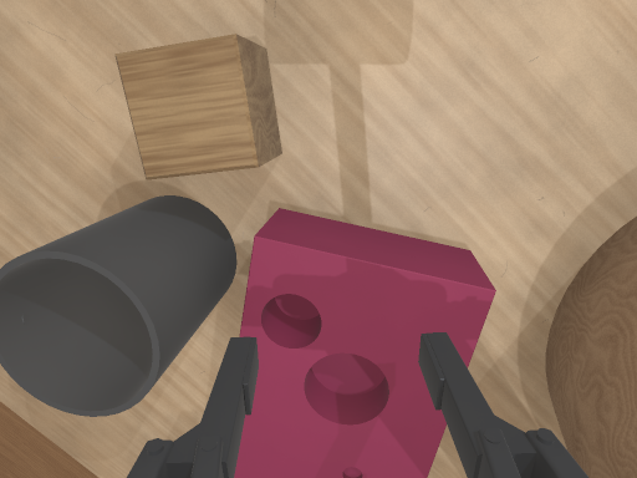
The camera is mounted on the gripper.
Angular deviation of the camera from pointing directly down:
19°
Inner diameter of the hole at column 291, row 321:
3.0 centimeters
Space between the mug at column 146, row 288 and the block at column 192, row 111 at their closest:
2.1 centimeters
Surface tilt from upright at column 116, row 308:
0°
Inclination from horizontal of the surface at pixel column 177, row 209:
90°
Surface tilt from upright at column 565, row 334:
9°
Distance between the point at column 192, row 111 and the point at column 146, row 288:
7.6 centimeters
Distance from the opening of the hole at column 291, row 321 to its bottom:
2.9 centimeters
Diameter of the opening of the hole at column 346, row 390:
4.3 centimeters
